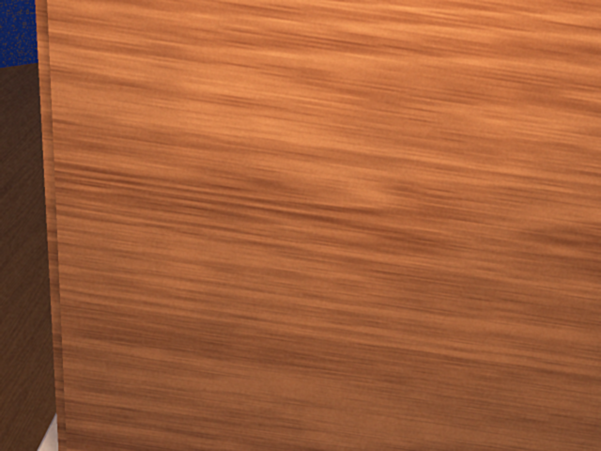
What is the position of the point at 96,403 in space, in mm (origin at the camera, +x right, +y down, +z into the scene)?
(-143, 125, 503)

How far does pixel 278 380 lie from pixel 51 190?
191 millimetres

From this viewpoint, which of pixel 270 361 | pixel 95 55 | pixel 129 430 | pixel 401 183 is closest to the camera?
pixel 95 55

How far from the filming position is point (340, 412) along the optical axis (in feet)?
1.614

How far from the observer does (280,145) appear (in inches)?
15.65

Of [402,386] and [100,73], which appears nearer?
[100,73]

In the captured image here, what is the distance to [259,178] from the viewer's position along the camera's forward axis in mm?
408

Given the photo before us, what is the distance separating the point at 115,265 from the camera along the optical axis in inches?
17.49

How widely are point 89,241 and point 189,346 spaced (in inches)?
3.77

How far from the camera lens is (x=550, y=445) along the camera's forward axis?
1.623ft

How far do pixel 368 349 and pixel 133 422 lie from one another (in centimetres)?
17.9

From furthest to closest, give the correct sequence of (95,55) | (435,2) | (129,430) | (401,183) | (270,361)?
(129,430)
(270,361)
(401,183)
(95,55)
(435,2)

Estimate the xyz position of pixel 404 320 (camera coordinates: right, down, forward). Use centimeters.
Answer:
(6.5, 6.0, 45.1)

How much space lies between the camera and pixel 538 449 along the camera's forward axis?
0.497 meters

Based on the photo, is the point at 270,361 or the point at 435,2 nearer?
the point at 435,2

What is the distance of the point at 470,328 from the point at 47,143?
0.278m

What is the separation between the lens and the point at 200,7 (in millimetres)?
363

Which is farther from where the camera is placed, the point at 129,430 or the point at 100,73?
the point at 129,430

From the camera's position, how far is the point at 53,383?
1558 millimetres

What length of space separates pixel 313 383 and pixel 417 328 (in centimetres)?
8.2

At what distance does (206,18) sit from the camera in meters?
0.366

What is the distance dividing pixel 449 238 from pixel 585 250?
0.079 metres

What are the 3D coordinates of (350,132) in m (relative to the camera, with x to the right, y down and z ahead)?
(0.027, -0.051, 0.391)
